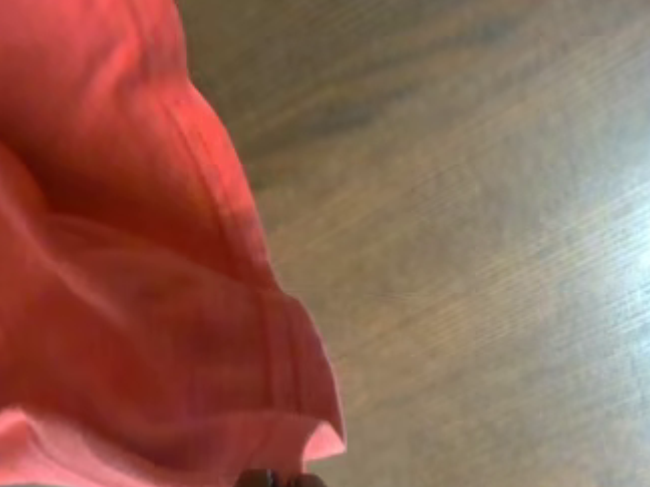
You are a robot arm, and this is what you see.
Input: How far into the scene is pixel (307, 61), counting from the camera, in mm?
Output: approx. 224 millimetres
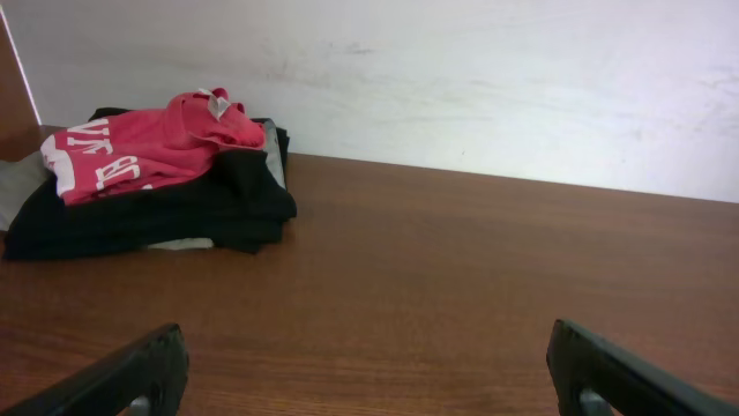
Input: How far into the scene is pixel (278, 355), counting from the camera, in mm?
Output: approx. 289 millimetres
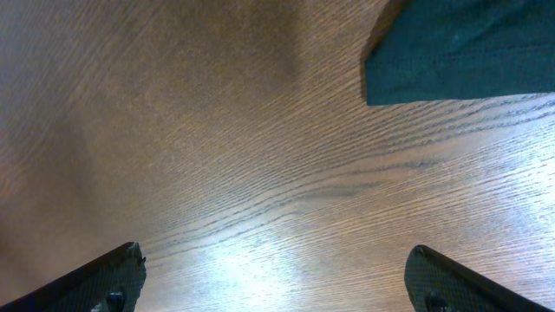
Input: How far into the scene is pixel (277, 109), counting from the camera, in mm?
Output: approx. 185 millimetres
